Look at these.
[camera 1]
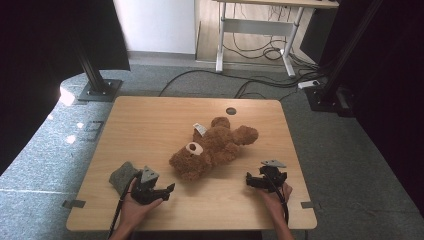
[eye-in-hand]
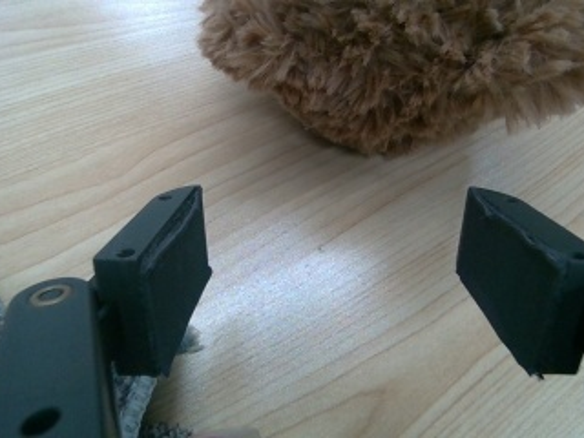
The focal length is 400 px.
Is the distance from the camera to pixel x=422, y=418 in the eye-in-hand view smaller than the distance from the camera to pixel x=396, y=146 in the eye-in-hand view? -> Yes
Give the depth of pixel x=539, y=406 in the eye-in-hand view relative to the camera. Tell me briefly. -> Its depth is about 12.8cm.
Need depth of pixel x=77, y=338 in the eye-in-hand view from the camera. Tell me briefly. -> Roughly 6.2cm.
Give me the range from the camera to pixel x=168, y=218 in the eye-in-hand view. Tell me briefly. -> It's about 8.7cm away.
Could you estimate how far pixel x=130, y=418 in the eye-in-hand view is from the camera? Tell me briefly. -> It's about 9.8cm away.
